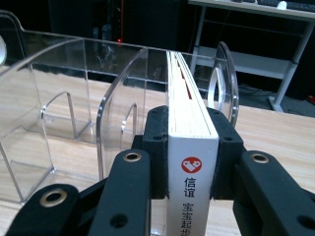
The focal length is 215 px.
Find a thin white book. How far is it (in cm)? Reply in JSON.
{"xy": [189, 133], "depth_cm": 7.4}
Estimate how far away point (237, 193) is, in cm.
7.5
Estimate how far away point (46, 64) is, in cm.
20.4
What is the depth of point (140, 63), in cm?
21.6
